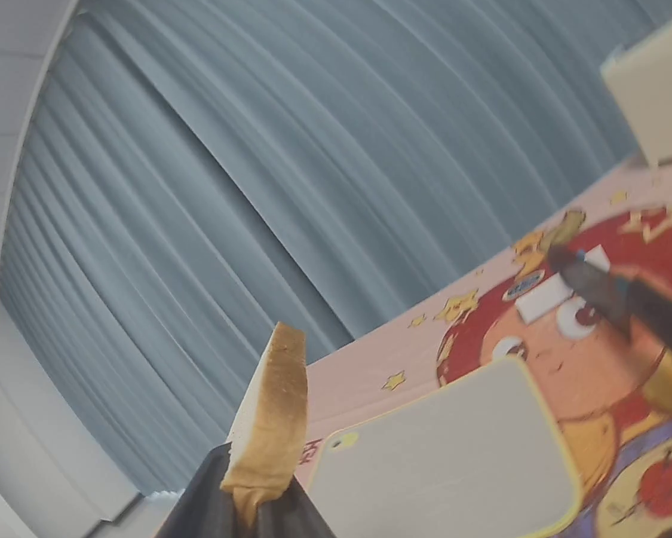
Estimate the camera's range to pixel (321,134).
Answer: 3.5 ft.
distance camera pixel (114,246)
Answer: 4.6 ft.
Checking: how far is pixel (321,134) from pixel (73,351)?
Answer: 8.0 ft.
Give the 3D distance separating pixel (26,353) and pixel (347,229).
Answer: 11.6 ft.
Which object lies further away from the lens, pixel (73,351) or pixel (26,353)?
Answer: Pixel (26,353).
How long would a straight line from pixel (114,246) to pixel (329,338) be?
Answer: 4.1 ft.
I'd like the distance from the camera to pixel (347,229).
Answer: 3.6 ft.
What's the depth to pixel (2,208)?
Answer: 5.2 ft.
